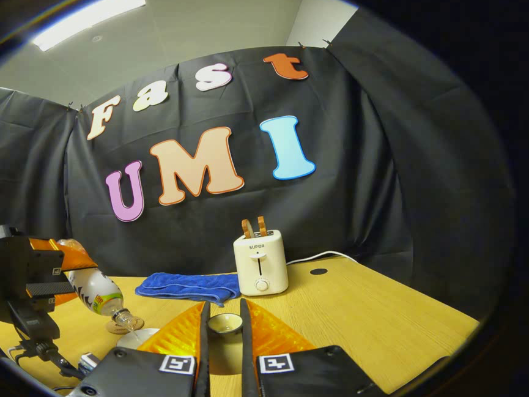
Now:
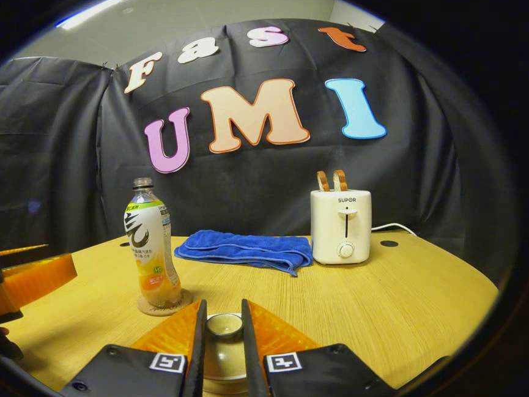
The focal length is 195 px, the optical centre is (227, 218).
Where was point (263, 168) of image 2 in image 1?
[206, 216]
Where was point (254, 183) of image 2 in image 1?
[198, 229]
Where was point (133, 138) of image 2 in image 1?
[96, 187]
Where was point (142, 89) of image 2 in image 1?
[102, 138]
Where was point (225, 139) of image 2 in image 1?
[172, 192]
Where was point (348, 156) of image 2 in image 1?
[280, 196]
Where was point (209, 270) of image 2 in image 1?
[159, 304]
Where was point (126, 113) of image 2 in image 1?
[89, 161]
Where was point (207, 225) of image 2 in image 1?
[162, 266]
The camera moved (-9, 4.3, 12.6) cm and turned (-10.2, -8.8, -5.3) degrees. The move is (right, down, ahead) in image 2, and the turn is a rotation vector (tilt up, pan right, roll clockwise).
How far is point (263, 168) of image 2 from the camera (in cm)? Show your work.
In image 1: (206, 216)
Lens distortion: too large to triangulate
Depth by eye: about 68.1 cm
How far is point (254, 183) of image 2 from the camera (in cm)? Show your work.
In image 1: (198, 229)
Lens distortion: small
Without the rotation = (198, 229) rotated by (10.2, 8.8, 5.3) degrees = (229, 193)
Shift in x = 229 - 254 = -25 px
Pixels from centre = 229 - 227 = 2 px
Depth = (focal length * move right - pixels from centre * move ahead) / shift = (195 * (-9) - 2 * 12.6) / (-25) = (-1755 - 25.2) / (-25) = -1780.2 / (-25) = 71.2 cm
